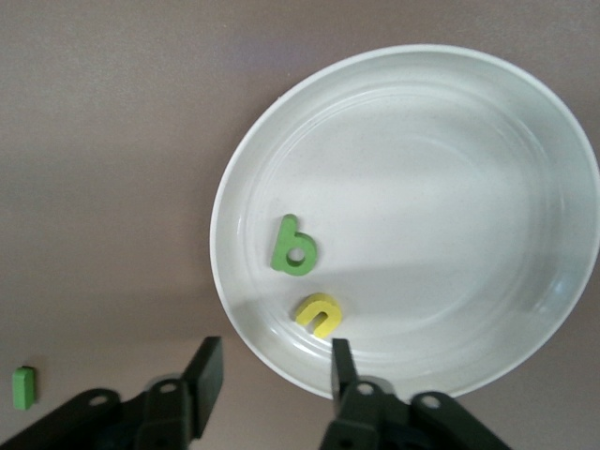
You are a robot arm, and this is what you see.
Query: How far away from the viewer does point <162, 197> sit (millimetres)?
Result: 202
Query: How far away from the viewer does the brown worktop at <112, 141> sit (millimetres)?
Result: 192
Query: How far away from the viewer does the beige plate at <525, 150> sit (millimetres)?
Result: 181
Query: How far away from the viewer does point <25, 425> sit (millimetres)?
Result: 259
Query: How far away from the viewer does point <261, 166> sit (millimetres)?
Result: 185
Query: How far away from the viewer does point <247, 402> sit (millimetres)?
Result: 249
